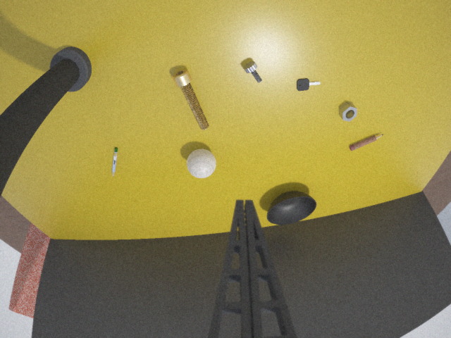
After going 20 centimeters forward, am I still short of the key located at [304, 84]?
Yep
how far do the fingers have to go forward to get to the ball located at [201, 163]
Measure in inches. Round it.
11 inches
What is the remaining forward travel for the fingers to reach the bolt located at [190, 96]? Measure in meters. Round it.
0.30 meters
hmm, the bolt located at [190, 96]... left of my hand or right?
Left
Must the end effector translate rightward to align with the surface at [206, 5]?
Nope
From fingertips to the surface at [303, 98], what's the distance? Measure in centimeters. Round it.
38 centimeters
